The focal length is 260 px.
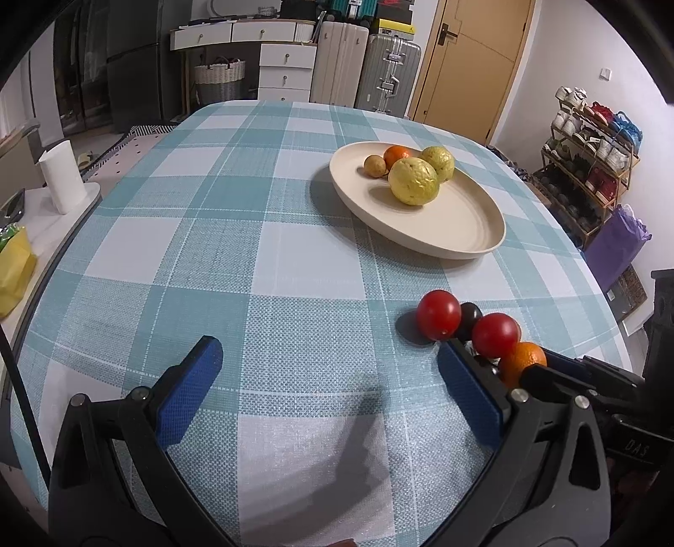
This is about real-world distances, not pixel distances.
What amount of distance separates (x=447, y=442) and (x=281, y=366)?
4.93 inches

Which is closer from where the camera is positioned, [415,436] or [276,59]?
[415,436]

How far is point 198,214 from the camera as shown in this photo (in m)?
0.235

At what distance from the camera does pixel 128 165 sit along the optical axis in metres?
1.196

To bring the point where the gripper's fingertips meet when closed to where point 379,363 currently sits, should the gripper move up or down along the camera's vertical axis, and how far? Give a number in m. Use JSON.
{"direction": "down", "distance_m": 0.033}

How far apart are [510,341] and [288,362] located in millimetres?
151

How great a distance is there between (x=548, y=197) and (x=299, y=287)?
6.814 ft

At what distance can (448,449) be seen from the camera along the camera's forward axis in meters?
0.127

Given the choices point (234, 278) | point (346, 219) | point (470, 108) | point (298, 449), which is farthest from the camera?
point (470, 108)

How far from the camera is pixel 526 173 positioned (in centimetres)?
163.9

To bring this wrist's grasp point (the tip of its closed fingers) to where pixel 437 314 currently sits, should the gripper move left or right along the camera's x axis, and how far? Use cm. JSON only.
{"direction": "right", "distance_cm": 7.4}

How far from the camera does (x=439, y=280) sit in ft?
0.744

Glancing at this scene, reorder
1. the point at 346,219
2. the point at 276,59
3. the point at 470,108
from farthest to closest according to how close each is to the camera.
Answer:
1. the point at 470,108
2. the point at 276,59
3. the point at 346,219

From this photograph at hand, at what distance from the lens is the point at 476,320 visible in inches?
6.71

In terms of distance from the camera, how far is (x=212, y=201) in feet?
0.823

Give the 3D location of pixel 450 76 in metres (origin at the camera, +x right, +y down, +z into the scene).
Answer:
(1.158, -1.805, 1.814)

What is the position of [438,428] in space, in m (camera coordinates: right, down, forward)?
(0.072, 0.110, 0.137)

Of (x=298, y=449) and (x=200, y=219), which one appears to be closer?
(x=298, y=449)

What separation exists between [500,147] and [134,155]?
11.219 ft

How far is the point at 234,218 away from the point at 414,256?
0.179 metres

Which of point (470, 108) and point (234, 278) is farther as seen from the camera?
point (470, 108)

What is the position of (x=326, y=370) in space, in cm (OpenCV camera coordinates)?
(-0.2, 6.9, 15.8)

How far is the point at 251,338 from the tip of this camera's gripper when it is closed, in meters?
0.064

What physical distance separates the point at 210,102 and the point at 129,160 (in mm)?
763

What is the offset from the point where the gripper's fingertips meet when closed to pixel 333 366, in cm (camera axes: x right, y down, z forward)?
(0.2, 3.2, 3.0)

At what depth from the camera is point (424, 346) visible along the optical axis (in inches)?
7.06

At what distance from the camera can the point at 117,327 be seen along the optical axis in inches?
5.60
